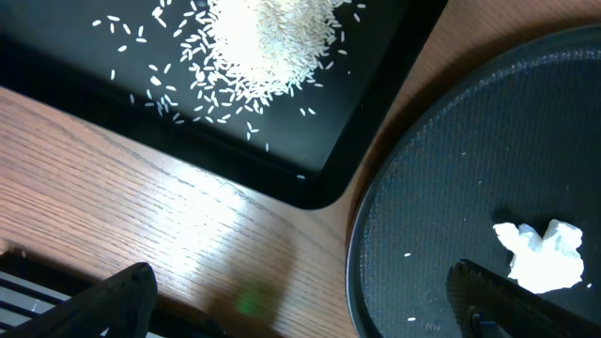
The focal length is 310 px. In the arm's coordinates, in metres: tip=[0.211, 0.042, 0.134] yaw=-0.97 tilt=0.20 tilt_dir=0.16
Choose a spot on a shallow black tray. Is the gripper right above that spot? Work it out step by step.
Shallow black tray: at (59, 55)
Where the gripper would land: (285, 161)
Error right in the picture ≈ -0.150 m
Error up in the picture ≈ 0.075 m
Picture right, in the arm's axes = (cos(yaw), sin(yaw)) = (cos(-0.97), sin(-0.97)) = (0.565, -0.825)
Picture up, in the arm's axes = (-sin(yaw), cos(yaw)) = (0.825, 0.565)
Move = error right * picture right + error up * picture up = -0.150 * (0.565, -0.825) + 0.075 * (0.825, 0.565) = (-0.023, 0.166) m
Goal = tip + move = (0.211, 0.042) + (-0.023, 0.166) = (0.188, 0.208) m
Length of the move = sqrt((-0.023)^2 + 0.166^2) = 0.168 m
Lined up (within 0.02 m)? 0.168 >= 0.02, so no
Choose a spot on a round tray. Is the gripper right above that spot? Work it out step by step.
Round tray: at (493, 162)
Where the gripper would land: (285, 161)
Error right in the picture ≈ 0.168 m
Error up in the picture ≈ -0.002 m
Picture right, in the arm's axes = (cos(yaw), sin(yaw)) = (cos(-0.97), sin(-0.97)) = (0.565, -0.825)
Picture up, in the arm's axes = (-sin(yaw), cos(yaw)) = (0.825, 0.565)
Move = error right * picture right + error up * picture up = 0.168 * (0.565, -0.825) + (-0.002) * (0.825, 0.565) = (0.093, -0.140) m
Goal = tip + move = (0.211, 0.042) + (0.093, -0.140) = (0.304, -0.098) m
Length of the move = sqrt(0.093^2 + (-0.140)^2) = 0.168 m
Lined up (within 0.02 m)? 0.168 >= 0.02, so no
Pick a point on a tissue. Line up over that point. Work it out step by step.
Tissue: at (547, 264)
Where the gripper would land: (285, 161)
Error right in the picture ≈ 0.216 m
Error up in the picture ≈ -0.083 m
Picture right, in the arm's axes = (cos(yaw), sin(yaw)) = (cos(-0.97), sin(-0.97)) = (0.565, -0.825)
Picture up, in the arm's axes = (-sin(yaw), cos(yaw)) = (0.825, 0.565)
Move = error right * picture right + error up * picture up = 0.216 * (0.565, -0.825) + (-0.083) * (0.825, 0.565) = (0.054, -0.225) m
Goal = tip + move = (0.211, 0.042) + (0.054, -0.225) = (0.265, -0.183) m
Length of the move = sqrt(0.054^2 + (-0.225)^2) = 0.231 m
Lined up before the move (within 0.02 m)? 0.231 >= 0.02, so no
